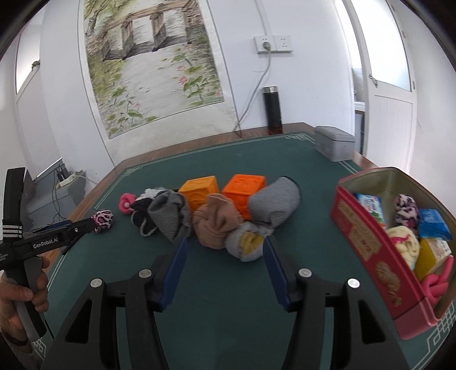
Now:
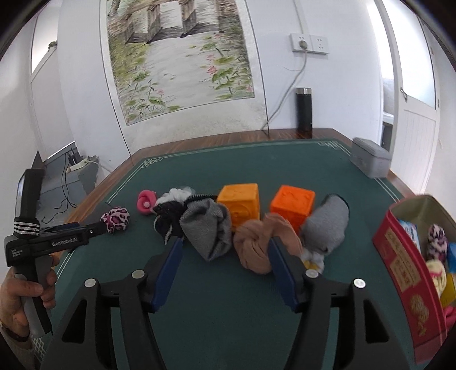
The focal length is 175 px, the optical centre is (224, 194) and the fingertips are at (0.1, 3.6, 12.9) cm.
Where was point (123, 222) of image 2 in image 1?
[107, 221]
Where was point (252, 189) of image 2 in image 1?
[208, 180]
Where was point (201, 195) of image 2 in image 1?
[168, 190]
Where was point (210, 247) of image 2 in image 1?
[174, 231]
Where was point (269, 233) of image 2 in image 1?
[214, 211]
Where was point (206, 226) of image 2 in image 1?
[169, 212]
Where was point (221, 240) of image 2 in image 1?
[183, 224]
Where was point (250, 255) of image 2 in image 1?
[204, 232]
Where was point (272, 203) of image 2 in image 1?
[224, 189]
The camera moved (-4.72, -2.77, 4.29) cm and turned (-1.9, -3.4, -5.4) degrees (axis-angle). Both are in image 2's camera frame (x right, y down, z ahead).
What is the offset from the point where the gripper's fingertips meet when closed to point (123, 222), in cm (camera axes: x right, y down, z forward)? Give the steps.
Same point in image 1: (107, 221)
Lens distortion: large, but it has little effect on this depth
With the camera's turn undone = (107, 221) rotated by (1.9, 3.4, 5.4) degrees = (120, 204)
Parallax in y = 204 − 222 = -18 px
Pixels from centre = 204 − 194 = 10 px
Depth = (focal length × move down − pixels from centre × move ahead) ÷ parallax = (175 × (-2.77) − 10 × 4.29) ÷ (-18) = (-484.75 − 42.9) ÷ (-18) = -527.65 ÷ (-18) = 29.3 cm
Right of the camera ≈ -19.4 cm
Down from the camera ≈ 5.5 cm
Offset = (right, down, depth) − fingertips = (-19.4, 5.5, 29.3) − (0.1, 3.6, 12.9) = (-19.5, 1.9, 16.4) cm
Would the fingertips close on that exact spot? no
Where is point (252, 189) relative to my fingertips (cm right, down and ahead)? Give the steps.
Same point in image 1: (208, 180)
Lens distortion: small
With the camera's turn undone = (208, 180) rotated by (1.9, 3.4, 5.4) degrees = (220, 173)
Parallax in x = 220 − 252 = -32 px
Pixels from centre = 220 − 224 = -4 px
Depth = (focal length × move right − pixels from centre × move ahead) ÷ parallax = (175 × (-4.72) − (-4) × 4.29) ÷ (-32) = (-826 − (-17.16)) ÷ (-32) = -808.84 ÷ (-32) = 25.3 cm
Right of the camera = (x − centre x) × depth ÷ focal length = (252 − 224) × 25.3 ÷ 175 = 4.0 cm
Down from the camera = (y − centre y) × depth ÷ focal length = (189 − 194) × 25.3 ÷ 175 = -0.7 cm
Offset = (right, down, depth) − fingertips = (4.0, -0.7, 25.3) − (0.1, 3.6, 12.9) = (3.9, -4.3, 12.4) cm
Would the fingertips close on that exact spot? no
